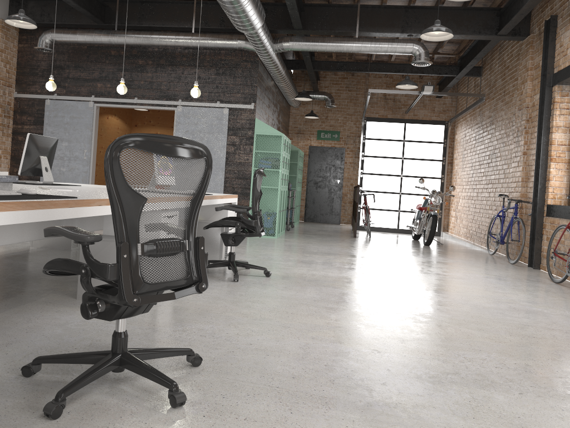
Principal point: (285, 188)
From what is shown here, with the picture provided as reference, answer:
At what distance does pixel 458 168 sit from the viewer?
486 inches

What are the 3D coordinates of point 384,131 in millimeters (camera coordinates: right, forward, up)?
(2715, 13398, 1553)

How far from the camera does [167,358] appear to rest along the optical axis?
251 centimetres

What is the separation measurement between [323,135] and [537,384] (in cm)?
1136

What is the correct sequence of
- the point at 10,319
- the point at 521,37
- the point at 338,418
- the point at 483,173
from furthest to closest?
the point at 483,173 > the point at 521,37 > the point at 10,319 > the point at 338,418

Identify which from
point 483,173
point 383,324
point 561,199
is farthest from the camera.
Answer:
point 483,173

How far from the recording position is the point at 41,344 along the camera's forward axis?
2584 mm

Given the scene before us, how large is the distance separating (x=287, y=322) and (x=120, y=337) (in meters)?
1.40

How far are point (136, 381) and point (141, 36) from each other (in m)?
7.22

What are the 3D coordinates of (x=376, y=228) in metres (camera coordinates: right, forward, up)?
(2.47, 13.40, -1.06)

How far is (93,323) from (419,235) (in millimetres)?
8779

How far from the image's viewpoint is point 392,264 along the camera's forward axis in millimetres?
6424

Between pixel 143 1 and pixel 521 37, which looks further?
pixel 143 1

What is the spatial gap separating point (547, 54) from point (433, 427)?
21.7 feet

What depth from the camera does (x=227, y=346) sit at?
2.75m

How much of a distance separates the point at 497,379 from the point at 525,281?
370cm

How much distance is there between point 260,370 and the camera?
242 cm

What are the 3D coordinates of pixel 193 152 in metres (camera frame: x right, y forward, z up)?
(-0.40, 2.14, 0.16)

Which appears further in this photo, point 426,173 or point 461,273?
point 426,173

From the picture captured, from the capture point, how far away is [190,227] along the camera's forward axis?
2229mm

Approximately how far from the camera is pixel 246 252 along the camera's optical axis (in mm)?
6648

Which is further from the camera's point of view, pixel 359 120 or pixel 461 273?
pixel 359 120

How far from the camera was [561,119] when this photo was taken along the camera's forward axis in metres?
6.76
